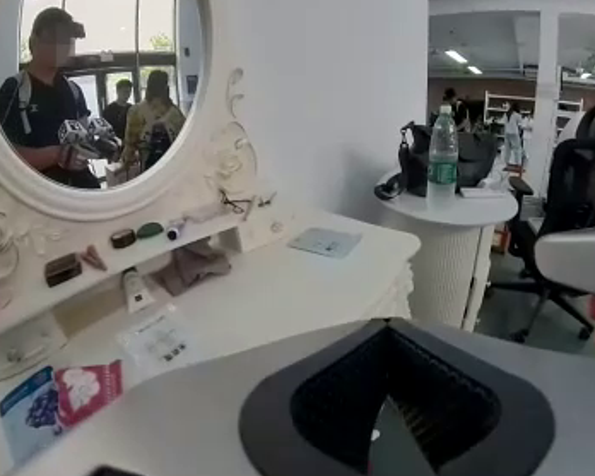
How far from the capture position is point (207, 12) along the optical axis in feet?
1.52

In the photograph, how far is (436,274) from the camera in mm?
814

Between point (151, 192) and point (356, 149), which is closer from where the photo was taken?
point (151, 192)

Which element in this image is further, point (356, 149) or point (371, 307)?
point (356, 149)

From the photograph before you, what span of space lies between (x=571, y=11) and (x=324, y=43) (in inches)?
124.67

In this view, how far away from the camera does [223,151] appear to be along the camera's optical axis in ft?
2.00

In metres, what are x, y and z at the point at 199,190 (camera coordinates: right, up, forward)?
(-0.226, 0.101, 0.603)

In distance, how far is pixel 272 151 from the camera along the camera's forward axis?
706 mm

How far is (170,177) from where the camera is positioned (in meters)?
0.55

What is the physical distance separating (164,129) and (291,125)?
1.128 feet

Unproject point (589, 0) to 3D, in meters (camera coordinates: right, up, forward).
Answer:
(2.786, 2.461, 0.821)

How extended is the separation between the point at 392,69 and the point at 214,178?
3.266 ft

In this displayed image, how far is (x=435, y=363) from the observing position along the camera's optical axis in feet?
0.24

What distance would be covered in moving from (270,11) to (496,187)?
0.96m

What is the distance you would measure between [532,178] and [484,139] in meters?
2.52

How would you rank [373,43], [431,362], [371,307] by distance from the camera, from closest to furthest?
[431,362]
[371,307]
[373,43]

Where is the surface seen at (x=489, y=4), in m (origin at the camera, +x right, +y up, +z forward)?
(1.947, 2.639, 1.623)

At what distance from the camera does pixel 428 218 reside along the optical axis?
686 mm

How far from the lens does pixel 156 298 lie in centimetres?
49.5

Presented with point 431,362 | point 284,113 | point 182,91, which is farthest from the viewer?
point 284,113

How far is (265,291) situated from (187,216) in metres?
0.26

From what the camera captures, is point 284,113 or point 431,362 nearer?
point 431,362

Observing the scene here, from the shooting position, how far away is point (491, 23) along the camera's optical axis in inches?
79.62
